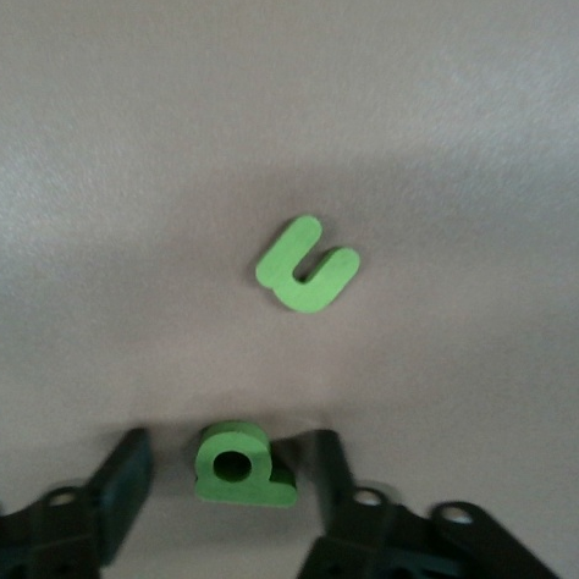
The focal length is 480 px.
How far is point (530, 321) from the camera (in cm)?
14.5
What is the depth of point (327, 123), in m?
0.135
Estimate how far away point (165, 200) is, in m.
0.139
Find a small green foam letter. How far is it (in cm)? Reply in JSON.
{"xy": [309, 294], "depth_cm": 13.5}
